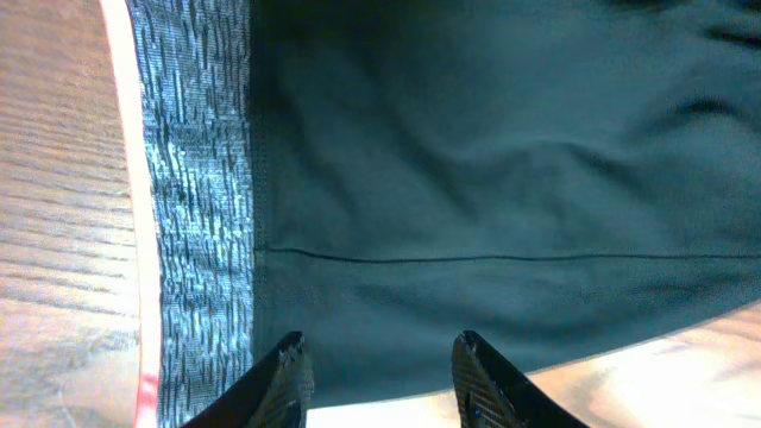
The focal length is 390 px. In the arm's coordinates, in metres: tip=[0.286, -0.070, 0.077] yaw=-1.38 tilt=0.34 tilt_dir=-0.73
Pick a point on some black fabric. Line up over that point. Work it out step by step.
Black fabric: at (488, 177)
Spot straight below the gripper: (328, 240)
Offset right in the picture ~ 0.080 m
Offset up in the picture ~ 0.027 m
Picture right, in the arm's axes = (cos(yaw), sin(yaw)) = (cos(-1.38), sin(-1.38)) = (0.190, -0.982)
Picture up, in the arm's axes = (-sin(yaw), cos(yaw)) = (0.982, 0.190)
Move = offset right * picture right + offset up * picture up = 0.080 * (0.190, -0.982) + 0.027 * (0.982, 0.190) = (0.042, -0.073) m
Target = tip + move = (0.286, -0.070) + (0.042, -0.073) = (0.328, -0.143) m
Length of the move = sqrt(0.042**2 + (-0.073)**2) = 0.084 m
Lined up to begin with (within 0.02 m)? 0.084 >= 0.02, so no
